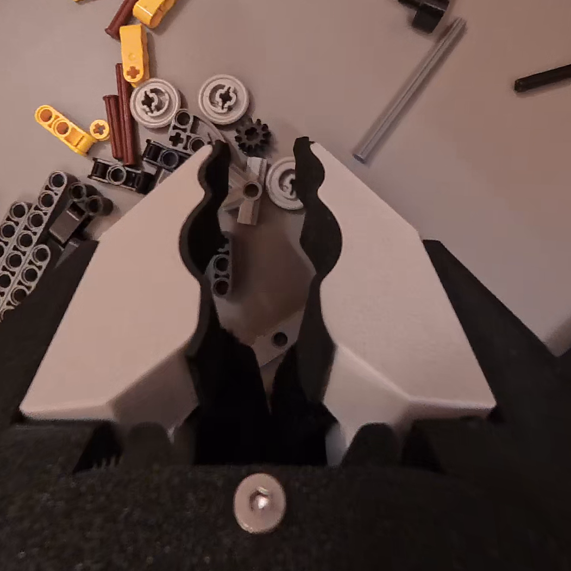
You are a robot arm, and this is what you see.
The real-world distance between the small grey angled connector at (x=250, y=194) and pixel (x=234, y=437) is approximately 84 mm.
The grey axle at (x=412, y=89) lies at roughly 148 mm from the camera.
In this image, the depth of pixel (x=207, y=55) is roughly 150 mm.
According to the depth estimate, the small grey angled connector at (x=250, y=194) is 153 mm from the camera.
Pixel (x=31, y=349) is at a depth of 73 mm.
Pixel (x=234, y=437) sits 163 mm from the camera.
